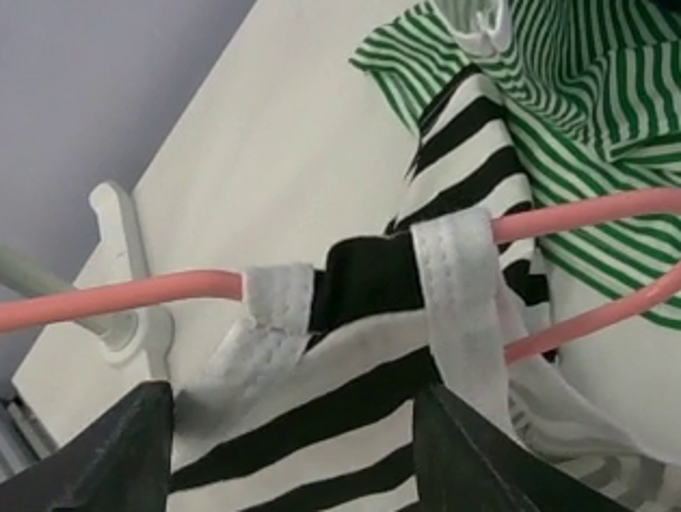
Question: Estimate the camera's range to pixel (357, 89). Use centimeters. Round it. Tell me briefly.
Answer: The camera sees pixel (357, 89) at a depth of 66 centimeters.

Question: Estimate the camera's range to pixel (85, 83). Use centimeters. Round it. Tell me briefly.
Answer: The camera sees pixel (85, 83) at a depth of 78 centimeters.

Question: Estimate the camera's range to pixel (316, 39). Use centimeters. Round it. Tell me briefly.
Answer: The camera sees pixel (316, 39) at a depth of 72 centimeters.

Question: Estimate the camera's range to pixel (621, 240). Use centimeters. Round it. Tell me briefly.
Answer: The camera sees pixel (621, 240) at a depth of 45 centimeters.

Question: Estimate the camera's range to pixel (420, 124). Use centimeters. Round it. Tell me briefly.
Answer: The camera sees pixel (420, 124) at a depth of 54 centimeters.

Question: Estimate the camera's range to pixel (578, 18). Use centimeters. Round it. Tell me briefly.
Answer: The camera sees pixel (578, 18) at a depth of 44 centimeters.

